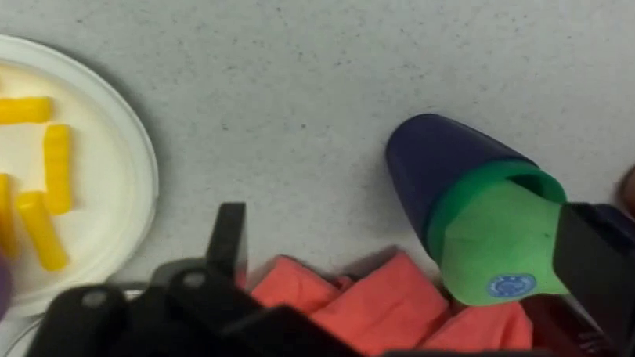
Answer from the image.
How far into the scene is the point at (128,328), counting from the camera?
About 0.109 meters.
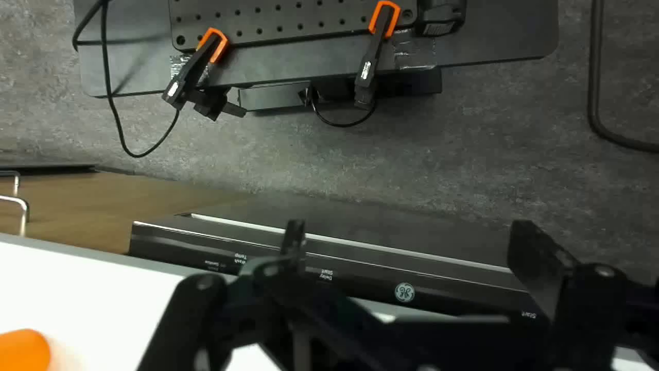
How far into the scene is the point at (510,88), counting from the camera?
About 1.047 meters.
